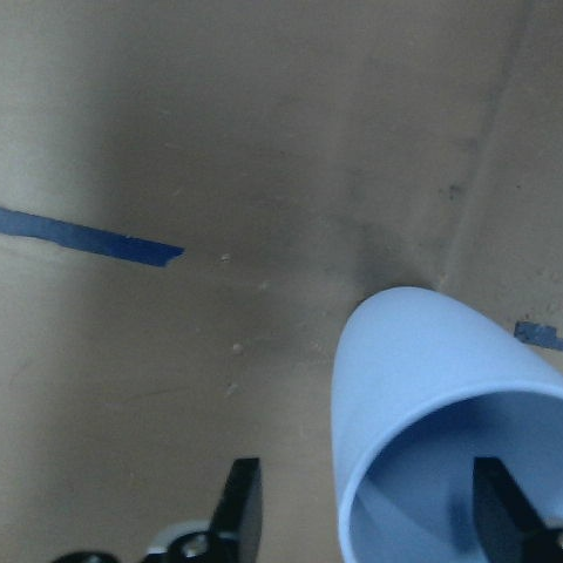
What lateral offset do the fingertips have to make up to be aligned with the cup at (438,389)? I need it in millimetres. Right by 13 mm
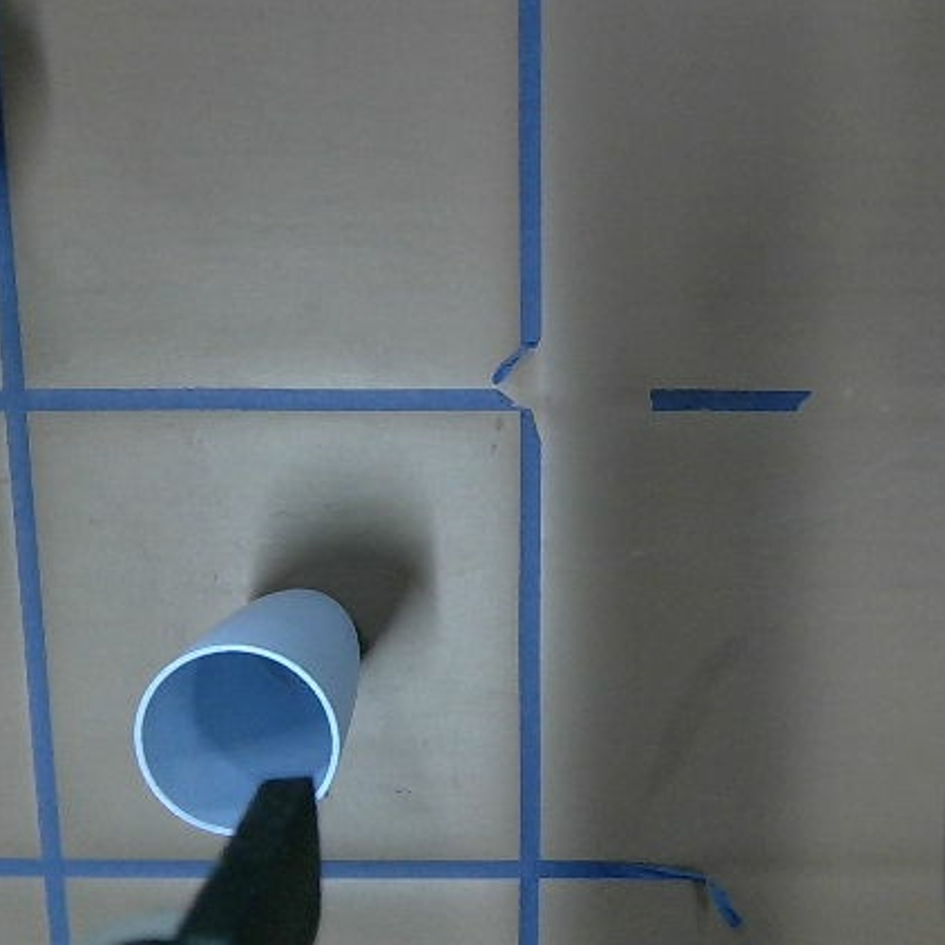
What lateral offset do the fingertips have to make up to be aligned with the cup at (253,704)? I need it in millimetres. Left by 154 mm
